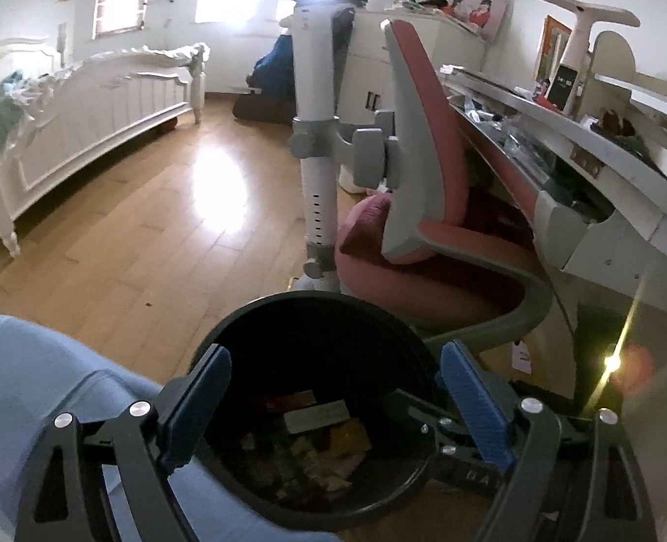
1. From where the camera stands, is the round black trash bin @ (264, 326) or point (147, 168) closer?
round black trash bin @ (264, 326)
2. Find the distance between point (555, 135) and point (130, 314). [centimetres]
106.7
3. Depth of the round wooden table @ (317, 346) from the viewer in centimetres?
Not visible.
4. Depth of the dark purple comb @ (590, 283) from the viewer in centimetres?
No dark purple comb in view.
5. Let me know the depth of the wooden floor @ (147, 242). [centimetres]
102.8
